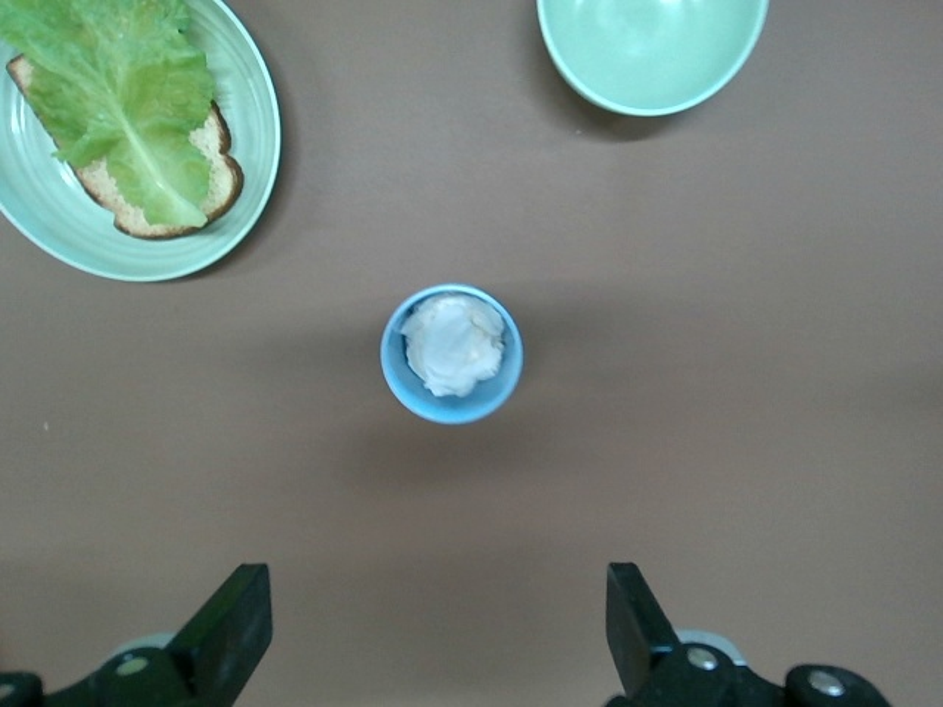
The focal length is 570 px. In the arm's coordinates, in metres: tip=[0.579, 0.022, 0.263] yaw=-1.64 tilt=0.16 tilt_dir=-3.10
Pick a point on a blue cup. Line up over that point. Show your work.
Blue cup: at (450, 408)
Where the gripper would land: (454, 376)
Offset right in the image ≈ -0.002 m
Offset up in the image ≈ -0.014 m
Image right, in the arm's axes = (cos(yaw), sin(yaw)) = (cos(-1.64), sin(-1.64)) = (-0.069, -0.998)
Image up, in the arm's axes = (-sin(yaw), cos(yaw)) = (0.998, -0.069)
Move = offset right × image right + offset up × image up = -0.002 × (-0.069, -0.998) + (-0.014) × (0.998, -0.069) = (-0.014, 0.003) m
Goal = tip + move = (0.579, 0.022) + (-0.014, 0.003) = (0.565, 0.025) m
Length of the move = √((-0.014)² + 0.003²) = 0.014 m
Lined up already (within 0.02 m)? 0.014 < 0.02, so yes
